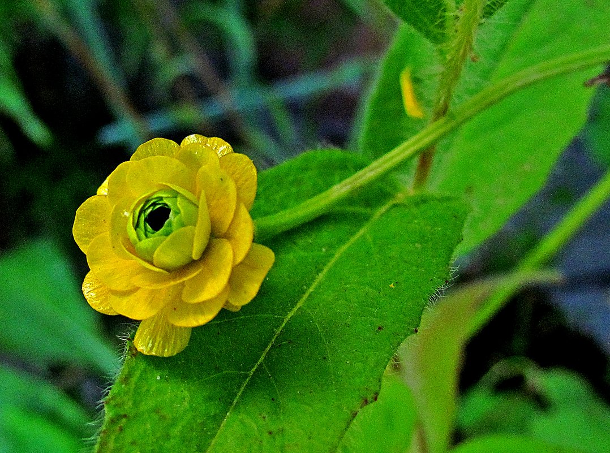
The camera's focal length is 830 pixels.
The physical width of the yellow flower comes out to 2.1 cm.
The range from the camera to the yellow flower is 8.5 cm.
